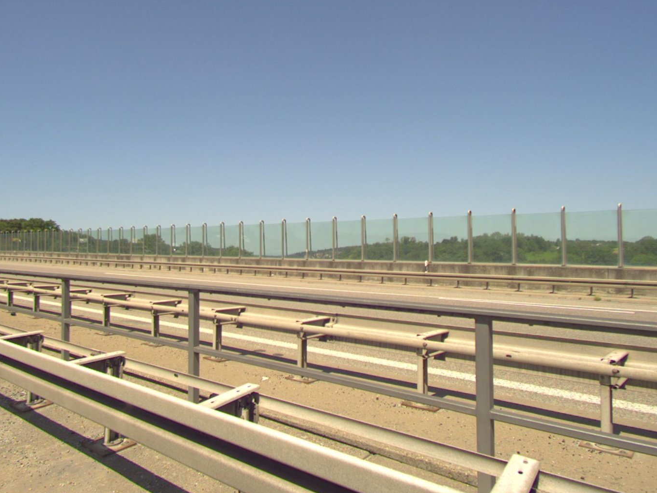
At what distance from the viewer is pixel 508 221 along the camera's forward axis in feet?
75.3

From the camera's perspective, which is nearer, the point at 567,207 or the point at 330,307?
the point at 330,307

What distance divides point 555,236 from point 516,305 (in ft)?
22.6

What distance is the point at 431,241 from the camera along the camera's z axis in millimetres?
24946

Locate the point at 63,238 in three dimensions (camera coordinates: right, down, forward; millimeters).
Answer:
(-28477, -788, 49756)

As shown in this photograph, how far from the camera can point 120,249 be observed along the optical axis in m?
42.6

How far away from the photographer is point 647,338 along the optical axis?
31.0ft

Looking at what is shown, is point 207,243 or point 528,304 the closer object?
point 528,304

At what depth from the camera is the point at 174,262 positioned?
37.5 m

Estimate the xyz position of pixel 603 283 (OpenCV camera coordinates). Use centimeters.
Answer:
(1043, 134, 1948)

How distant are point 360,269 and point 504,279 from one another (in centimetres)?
806

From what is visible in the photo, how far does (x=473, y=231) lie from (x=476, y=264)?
1.51 metres

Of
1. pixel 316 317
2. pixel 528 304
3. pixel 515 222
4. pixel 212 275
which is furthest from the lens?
pixel 212 275

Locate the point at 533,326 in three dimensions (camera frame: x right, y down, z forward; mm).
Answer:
(4453, 1705, 11094)

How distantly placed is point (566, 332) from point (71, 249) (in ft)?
163

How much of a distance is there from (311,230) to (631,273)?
16.2 metres

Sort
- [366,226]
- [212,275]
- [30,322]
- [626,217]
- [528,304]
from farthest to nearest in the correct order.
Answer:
1. [212,275]
2. [366,226]
3. [626,217]
4. [528,304]
5. [30,322]

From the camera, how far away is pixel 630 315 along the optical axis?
46.2 ft

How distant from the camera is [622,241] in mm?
20167

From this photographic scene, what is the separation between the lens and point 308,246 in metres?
29.6

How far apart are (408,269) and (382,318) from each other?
14072 mm

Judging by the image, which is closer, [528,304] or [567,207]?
[528,304]

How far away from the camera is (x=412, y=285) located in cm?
2541
